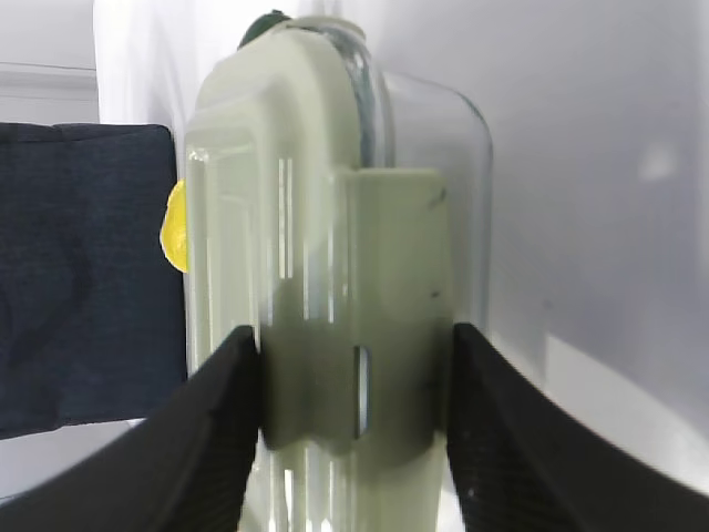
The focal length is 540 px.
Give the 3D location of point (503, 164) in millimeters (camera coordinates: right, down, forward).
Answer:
(36, -20, 134)

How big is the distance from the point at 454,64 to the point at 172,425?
0.373ft

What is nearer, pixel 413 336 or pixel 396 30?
pixel 413 336

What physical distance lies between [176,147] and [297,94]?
350 millimetres

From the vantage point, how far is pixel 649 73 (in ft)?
0.334

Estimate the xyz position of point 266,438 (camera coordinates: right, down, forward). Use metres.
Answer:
(-0.019, 0.040, 0.113)

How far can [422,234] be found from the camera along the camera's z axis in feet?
0.325

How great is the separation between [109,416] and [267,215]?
370mm

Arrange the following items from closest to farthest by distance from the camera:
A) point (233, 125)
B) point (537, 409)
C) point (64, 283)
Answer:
point (537, 409) → point (233, 125) → point (64, 283)

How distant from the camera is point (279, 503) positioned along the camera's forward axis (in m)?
0.113

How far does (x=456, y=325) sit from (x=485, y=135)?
0.170ft

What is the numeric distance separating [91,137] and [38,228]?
0.250 ft

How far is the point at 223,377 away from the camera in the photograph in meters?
0.092

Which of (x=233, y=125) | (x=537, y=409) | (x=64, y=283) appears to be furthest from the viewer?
(x=64, y=283)

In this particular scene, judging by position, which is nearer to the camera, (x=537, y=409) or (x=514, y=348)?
(x=537, y=409)

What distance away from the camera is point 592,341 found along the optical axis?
0.116 metres

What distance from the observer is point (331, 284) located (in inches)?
3.81

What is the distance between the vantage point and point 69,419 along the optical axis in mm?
396

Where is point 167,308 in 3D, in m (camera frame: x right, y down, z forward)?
(-0.145, 0.048, 0.418)

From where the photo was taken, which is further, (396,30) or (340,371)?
(396,30)

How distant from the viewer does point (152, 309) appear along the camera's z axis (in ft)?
1.346

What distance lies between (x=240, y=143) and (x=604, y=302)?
85mm

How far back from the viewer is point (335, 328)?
98 millimetres
